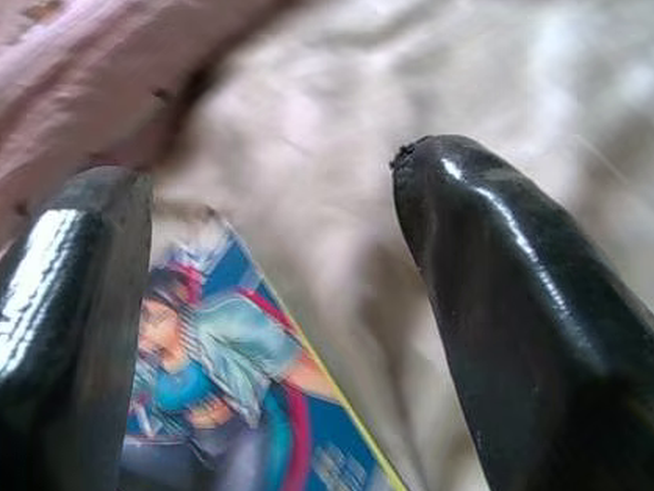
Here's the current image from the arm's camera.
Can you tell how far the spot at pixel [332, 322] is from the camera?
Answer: 9.5 inches
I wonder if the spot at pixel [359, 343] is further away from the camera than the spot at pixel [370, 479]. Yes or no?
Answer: Yes
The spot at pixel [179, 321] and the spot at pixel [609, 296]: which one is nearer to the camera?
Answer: The spot at pixel [609, 296]
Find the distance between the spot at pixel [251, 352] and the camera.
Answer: 9.8 inches
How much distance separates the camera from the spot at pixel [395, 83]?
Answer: 13.0 inches
